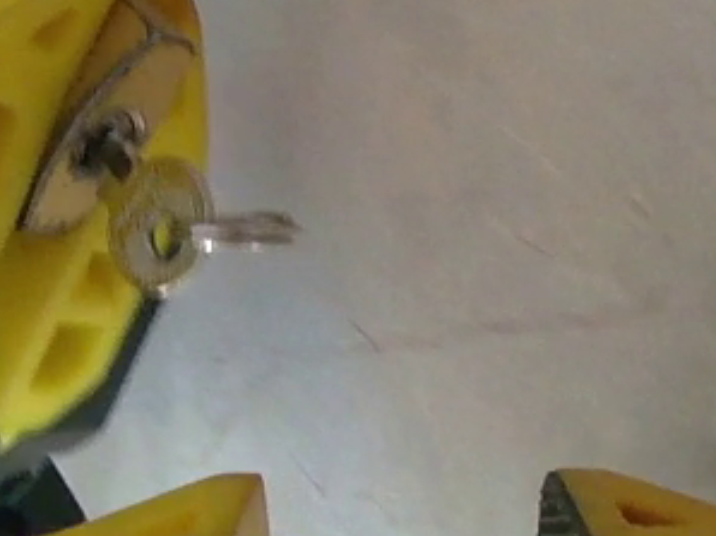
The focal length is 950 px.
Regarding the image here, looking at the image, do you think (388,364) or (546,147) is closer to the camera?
(546,147)

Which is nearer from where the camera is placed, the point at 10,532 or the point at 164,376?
the point at 10,532

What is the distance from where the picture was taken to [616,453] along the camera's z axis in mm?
112

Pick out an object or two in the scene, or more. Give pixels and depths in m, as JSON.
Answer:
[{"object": "desk", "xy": [714, 20], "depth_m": 0.088}]

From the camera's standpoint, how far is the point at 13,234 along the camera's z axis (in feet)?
0.38

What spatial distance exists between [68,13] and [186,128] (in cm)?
2.9

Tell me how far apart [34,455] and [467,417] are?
0.198 feet

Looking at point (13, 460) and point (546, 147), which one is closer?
point (546, 147)

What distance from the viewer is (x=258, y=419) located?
0.652ft

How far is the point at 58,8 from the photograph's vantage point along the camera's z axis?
99mm

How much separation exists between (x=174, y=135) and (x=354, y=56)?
34 mm

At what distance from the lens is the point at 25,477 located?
0.457 feet

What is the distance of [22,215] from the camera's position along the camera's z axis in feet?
0.36

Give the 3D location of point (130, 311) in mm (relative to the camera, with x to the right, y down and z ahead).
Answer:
(-32, 6, 135)

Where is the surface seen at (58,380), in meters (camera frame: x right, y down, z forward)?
(-0.040, 0.015, 0.129)

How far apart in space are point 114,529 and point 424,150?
70mm

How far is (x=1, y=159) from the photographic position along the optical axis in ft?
0.33

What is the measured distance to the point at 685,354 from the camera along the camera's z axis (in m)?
0.10
